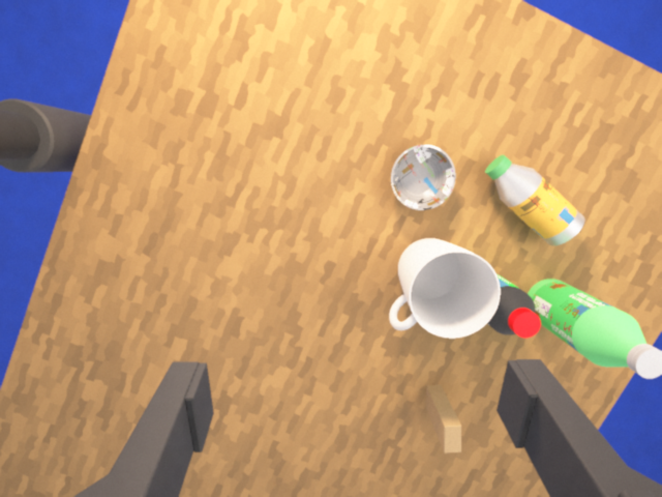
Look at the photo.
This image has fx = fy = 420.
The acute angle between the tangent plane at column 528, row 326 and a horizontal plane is 0°.
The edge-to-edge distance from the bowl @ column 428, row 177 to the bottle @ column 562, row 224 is 39 millimetres.
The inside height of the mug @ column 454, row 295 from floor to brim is 116 millimetres.
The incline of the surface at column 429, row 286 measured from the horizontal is 0°.
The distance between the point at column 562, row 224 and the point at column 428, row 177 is 172 millimetres.
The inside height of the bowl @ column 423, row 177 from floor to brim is 25 millimetres.
